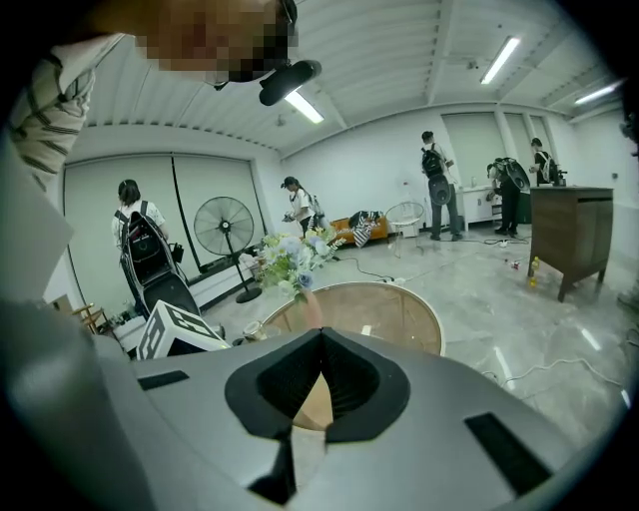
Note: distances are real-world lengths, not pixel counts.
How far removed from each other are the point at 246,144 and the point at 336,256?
299.3 cm

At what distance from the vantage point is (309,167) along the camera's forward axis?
342.4 centimetres

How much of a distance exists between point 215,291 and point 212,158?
2401 mm

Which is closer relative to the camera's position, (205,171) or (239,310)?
(239,310)

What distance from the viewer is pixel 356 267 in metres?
2.023

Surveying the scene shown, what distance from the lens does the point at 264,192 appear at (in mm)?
3040

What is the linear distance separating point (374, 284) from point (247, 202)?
3.138 metres

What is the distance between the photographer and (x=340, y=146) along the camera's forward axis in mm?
2999

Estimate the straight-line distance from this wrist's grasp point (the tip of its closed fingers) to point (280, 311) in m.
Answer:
0.564

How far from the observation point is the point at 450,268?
125.7 centimetres

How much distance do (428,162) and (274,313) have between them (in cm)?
271.3

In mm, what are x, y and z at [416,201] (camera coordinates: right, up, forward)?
(2002, 1121, 2759)

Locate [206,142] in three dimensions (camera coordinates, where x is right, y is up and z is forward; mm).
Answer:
(-1925, 1889, 1819)

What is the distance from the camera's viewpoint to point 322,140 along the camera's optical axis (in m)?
3.098

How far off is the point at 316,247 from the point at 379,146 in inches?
137.01

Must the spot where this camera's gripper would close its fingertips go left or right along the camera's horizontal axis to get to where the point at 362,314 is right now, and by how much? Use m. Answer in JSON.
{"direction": "right", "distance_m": 0.205}

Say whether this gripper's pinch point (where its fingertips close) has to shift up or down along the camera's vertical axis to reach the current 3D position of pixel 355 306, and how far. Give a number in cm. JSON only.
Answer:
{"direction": "down", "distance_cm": 19.6}

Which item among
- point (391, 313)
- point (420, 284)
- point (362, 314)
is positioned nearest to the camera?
point (391, 313)

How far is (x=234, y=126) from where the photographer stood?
1.948 metres

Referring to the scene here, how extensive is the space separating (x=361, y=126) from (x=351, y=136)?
32.0 cm

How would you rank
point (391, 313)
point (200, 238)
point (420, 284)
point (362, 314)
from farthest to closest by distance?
1. point (200, 238)
2. point (420, 284)
3. point (362, 314)
4. point (391, 313)

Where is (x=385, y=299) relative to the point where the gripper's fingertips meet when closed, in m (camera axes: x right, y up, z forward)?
(0.281, -0.139, 0.491)

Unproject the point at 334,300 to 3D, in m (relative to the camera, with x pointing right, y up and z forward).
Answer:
(0.069, -0.227, 0.721)

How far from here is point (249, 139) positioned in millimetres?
2496

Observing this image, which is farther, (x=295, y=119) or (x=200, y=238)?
(x=295, y=119)

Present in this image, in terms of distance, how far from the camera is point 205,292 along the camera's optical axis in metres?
1.861

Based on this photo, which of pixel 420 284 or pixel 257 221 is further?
pixel 257 221
